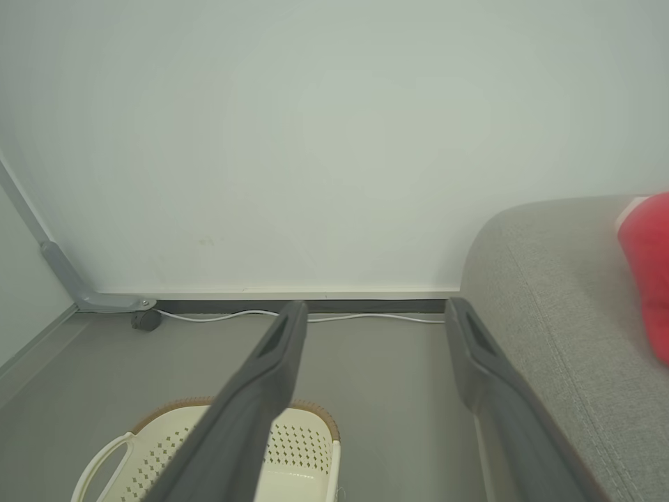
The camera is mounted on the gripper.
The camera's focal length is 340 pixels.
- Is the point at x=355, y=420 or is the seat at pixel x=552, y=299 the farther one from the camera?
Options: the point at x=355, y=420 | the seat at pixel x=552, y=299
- the point at x=355, y=420
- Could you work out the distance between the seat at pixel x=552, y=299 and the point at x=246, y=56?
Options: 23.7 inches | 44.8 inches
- 23.7 inches
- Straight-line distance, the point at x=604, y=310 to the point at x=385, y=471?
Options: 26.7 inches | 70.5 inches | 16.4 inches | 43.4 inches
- 16.4 inches
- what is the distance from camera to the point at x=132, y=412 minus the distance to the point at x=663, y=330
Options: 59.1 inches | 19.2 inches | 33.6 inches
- 19.2 inches
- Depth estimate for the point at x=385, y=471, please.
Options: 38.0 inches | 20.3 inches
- 20.3 inches
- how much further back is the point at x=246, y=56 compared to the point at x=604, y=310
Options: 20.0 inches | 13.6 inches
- 13.6 inches
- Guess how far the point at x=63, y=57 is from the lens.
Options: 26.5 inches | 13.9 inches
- 26.5 inches
